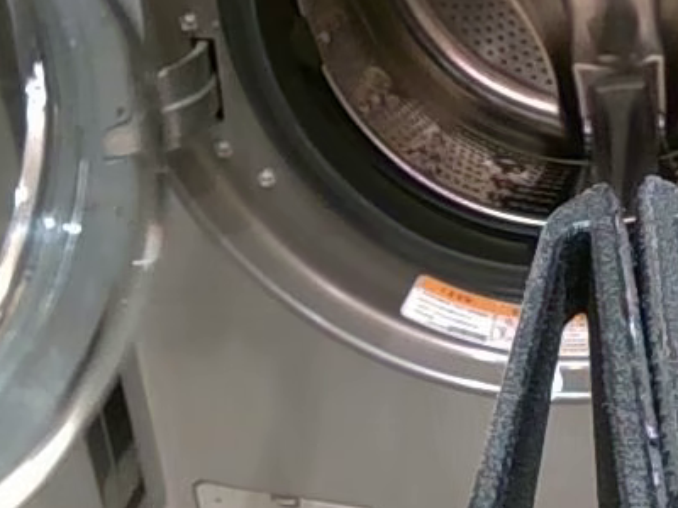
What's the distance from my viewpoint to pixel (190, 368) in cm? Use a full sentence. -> Pixel (190, 368) lies at roughly 92.1 centimetres from the camera.
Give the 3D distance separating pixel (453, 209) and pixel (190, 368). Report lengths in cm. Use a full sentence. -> The distance from pixel (453, 209) to pixel (190, 368) is 25.0 centimetres.
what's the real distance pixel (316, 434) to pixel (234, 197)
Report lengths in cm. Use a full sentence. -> Going straight from pixel (316, 434) to pixel (234, 197) covers 21.0 centimetres.
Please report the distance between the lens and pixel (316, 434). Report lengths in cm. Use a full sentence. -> Along the camera's viewing axis, pixel (316, 434) is 91.8 centimetres out.
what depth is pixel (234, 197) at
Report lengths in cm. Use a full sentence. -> From the lens, pixel (234, 197) is about 84.5 centimetres away.
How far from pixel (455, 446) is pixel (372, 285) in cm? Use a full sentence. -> The Euclidean distance from pixel (372, 285) to pixel (455, 446) measures 14.6 centimetres.
